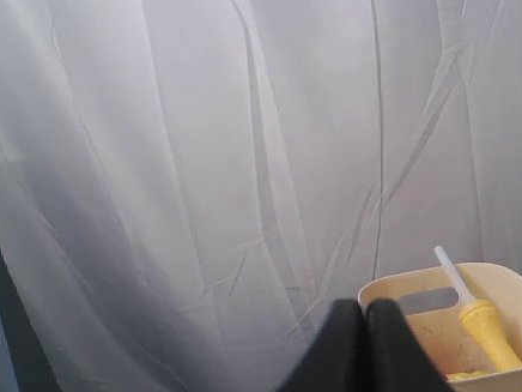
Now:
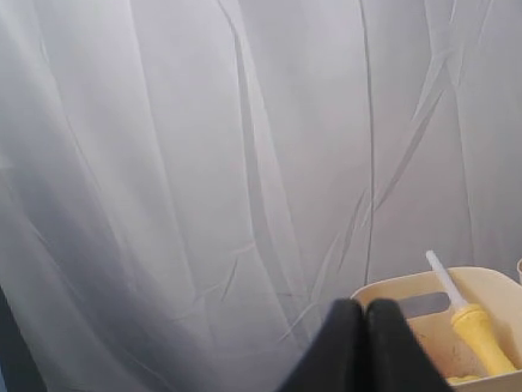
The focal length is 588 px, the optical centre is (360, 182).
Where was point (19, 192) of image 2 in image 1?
[30, 184]
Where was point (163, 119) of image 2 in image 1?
[173, 112]
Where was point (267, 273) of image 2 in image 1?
[275, 267]
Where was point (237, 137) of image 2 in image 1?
[246, 131]
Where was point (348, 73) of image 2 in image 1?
[358, 68]
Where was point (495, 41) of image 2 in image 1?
[505, 36]
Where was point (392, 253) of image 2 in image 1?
[400, 248]
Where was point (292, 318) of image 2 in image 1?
[300, 312]
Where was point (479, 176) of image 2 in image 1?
[488, 172]
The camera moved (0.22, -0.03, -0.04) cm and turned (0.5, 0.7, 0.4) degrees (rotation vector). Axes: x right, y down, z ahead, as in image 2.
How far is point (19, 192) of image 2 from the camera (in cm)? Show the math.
In image 1: (30, 184)
Lens distortion: small
Without the rotation = (30, 184) rotated by (-0.5, -0.7, -0.4) degrees = (20, 192)
Parallax in x = 20 - 19 = 1 px, too small to triangulate
Estimated depth ≈ 82.1 cm
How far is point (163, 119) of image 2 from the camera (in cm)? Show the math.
In image 1: (173, 112)
Lens distortion: small
Without the rotation = (173, 112) rotated by (-0.5, -0.7, -0.4) degrees = (165, 118)
Parallax in x = 165 - 163 = 2 px, too small to triangulate
Estimated depth ≈ 79.1 cm
